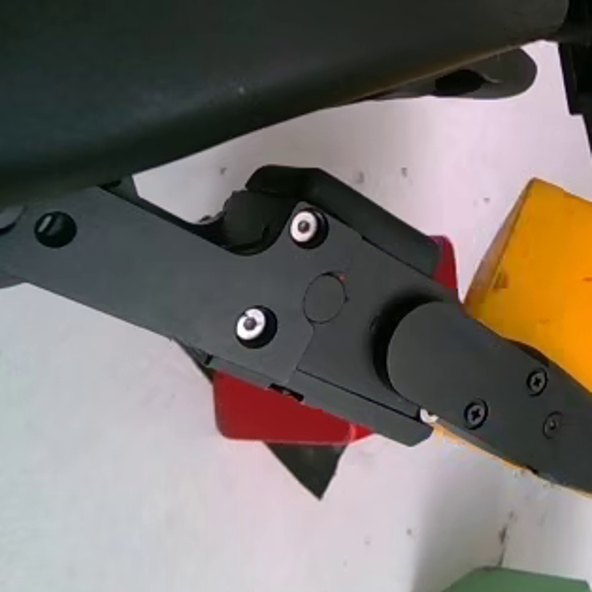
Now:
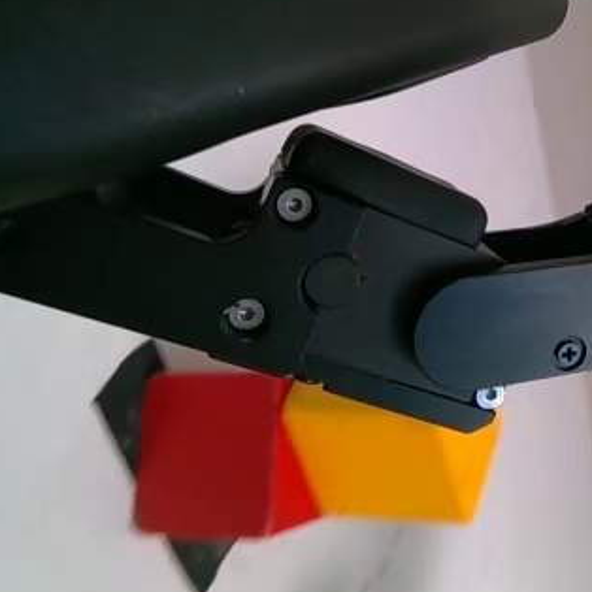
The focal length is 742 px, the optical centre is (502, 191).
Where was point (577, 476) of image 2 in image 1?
out of view
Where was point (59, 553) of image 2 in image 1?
[129, 462]
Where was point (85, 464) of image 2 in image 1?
[145, 363]
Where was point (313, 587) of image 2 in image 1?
[459, 472]
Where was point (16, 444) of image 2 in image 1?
[46, 346]
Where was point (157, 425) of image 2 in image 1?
hidden
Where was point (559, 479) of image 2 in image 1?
out of view
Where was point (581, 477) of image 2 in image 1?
out of view
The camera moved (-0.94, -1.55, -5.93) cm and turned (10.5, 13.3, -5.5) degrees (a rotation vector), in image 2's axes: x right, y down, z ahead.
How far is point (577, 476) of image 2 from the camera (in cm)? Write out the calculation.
Same point in image 1: out of view, so can't triangulate
Depth by eye ~ 65.5 cm
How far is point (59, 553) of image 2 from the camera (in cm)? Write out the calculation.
Same point in image 1: (129, 462)
Lens distortion: too large to triangulate
Depth by eye ~ 18.0 cm
